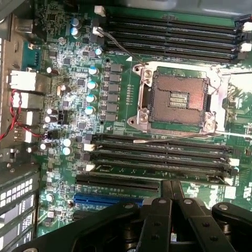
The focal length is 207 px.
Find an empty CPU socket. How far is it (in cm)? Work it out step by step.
Pixel: (176, 97)
Endpoints: (151, 96), (205, 101)
Size in pixels = √((205 − 151)² + (101 − 96)²) = 54 px
True size ≈ 5.7 cm
Distance = focal length × true size / size in pixels = 207 × 5.7 / 54 = 21.9 cm
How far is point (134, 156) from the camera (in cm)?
22.3
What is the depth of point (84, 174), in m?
0.226
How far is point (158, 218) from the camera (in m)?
0.090
